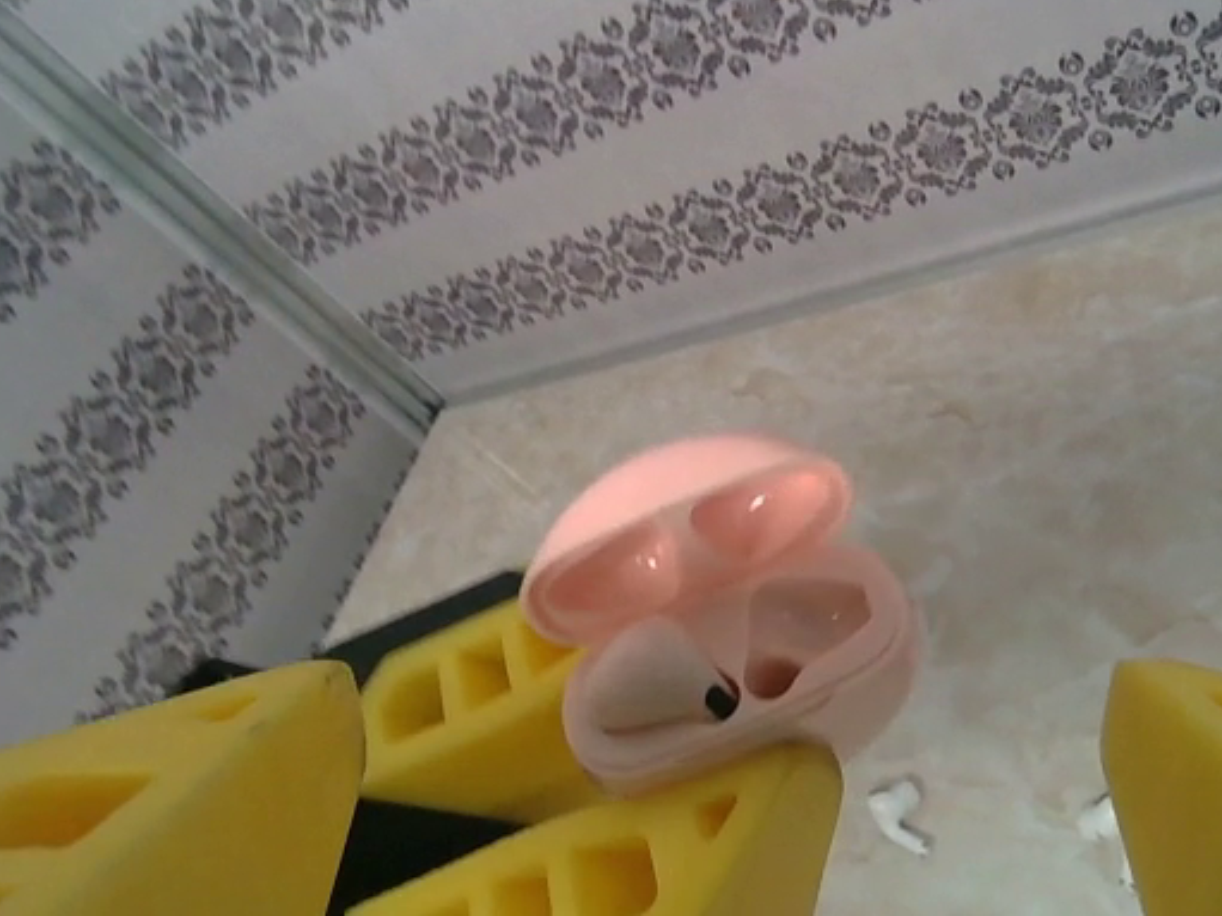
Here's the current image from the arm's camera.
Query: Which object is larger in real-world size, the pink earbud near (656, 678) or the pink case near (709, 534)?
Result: pink case
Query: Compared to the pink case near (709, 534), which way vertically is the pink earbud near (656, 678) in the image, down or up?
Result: down
